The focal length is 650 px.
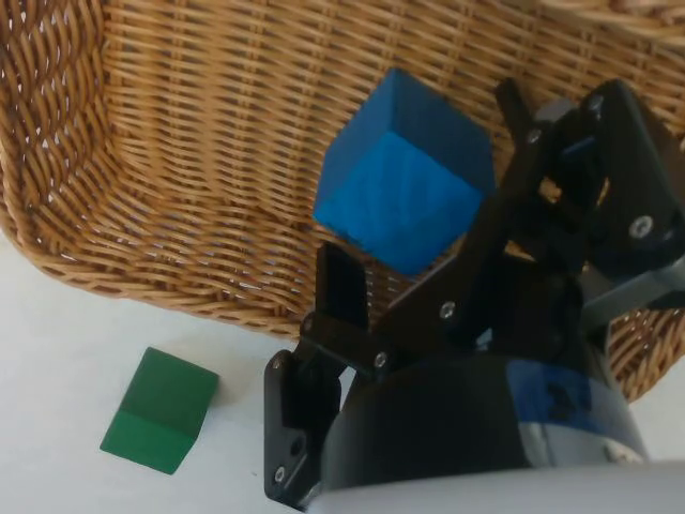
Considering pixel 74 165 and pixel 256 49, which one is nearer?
pixel 256 49

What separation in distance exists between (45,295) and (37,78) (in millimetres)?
182

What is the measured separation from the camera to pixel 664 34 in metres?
0.183

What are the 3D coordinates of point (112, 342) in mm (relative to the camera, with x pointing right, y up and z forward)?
(-147, -47, 414)

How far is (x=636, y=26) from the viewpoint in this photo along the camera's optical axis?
18.7 centimetres

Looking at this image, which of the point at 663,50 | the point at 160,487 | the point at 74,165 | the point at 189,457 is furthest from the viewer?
the point at 160,487

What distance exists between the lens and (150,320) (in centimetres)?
39.7

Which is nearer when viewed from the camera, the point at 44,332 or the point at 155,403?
the point at 155,403

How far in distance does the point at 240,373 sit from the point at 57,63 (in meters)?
0.228

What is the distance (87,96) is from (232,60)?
0.064 meters

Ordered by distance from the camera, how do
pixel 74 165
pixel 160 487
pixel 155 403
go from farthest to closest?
pixel 160 487 > pixel 155 403 > pixel 74 165

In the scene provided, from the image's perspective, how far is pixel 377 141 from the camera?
0.217 metres

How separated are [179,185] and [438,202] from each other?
0.432 feet

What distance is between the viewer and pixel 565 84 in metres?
0.255

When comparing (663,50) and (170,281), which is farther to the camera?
(170,281)

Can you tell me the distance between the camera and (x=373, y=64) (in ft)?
0.853

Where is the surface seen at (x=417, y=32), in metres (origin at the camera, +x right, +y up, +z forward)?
(0.028, 0.090, 0.249)

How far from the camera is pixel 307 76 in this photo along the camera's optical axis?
0.266 m

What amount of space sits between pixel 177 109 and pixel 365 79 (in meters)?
0.082

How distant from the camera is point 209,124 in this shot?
284 millimetres

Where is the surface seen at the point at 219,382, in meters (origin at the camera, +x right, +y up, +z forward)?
(-0.082, -0.075, 0.430)

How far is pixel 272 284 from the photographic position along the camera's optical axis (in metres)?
0.302

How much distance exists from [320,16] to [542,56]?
0.282ft
